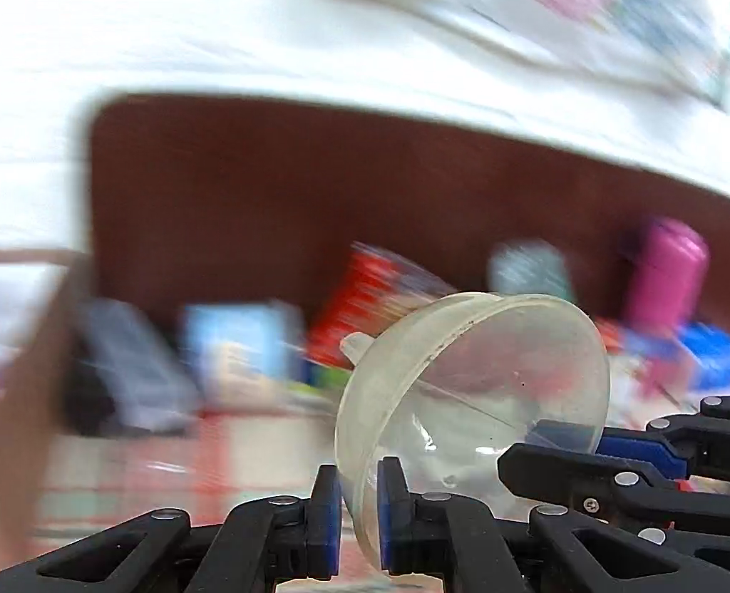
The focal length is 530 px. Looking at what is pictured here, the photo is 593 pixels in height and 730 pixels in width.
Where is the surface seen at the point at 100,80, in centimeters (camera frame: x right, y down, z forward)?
(-20.3, -17.3, 35.3)

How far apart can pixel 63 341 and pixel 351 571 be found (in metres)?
0.281

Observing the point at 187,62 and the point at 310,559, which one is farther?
the point at 187,62

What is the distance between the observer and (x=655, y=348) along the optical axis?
441mm

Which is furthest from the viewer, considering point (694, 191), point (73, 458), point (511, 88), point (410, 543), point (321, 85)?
point (694, 191)

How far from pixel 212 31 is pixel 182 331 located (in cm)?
25.6

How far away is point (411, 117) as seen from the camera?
0.414 meters

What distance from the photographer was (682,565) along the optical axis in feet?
0.211

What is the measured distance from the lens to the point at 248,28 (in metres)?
0.367

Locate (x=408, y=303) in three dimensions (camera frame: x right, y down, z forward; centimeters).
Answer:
(3.5, 0.6, 42.7)

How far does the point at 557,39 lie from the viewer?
39.2 centimetres

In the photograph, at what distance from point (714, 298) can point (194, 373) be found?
0.621 m

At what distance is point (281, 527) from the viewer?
0.095 meters

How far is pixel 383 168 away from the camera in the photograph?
42.7 cm

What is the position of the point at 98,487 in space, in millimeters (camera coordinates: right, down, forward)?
(-192, 134, 331)

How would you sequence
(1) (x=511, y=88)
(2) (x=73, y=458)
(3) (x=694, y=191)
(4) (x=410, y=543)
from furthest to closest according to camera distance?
1. (3) (x=694, y=191)
2. (1) (x=511, y=88)
3. (2) (x=73, y=458)
4. (4) (x=410, y=543)

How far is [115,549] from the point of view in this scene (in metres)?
0.075

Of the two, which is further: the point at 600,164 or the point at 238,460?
the point at 600,164

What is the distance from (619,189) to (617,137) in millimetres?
58

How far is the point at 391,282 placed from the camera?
413mm

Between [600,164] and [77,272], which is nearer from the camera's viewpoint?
[77,272]

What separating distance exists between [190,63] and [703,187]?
1.753 feet

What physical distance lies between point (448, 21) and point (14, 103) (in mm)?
354
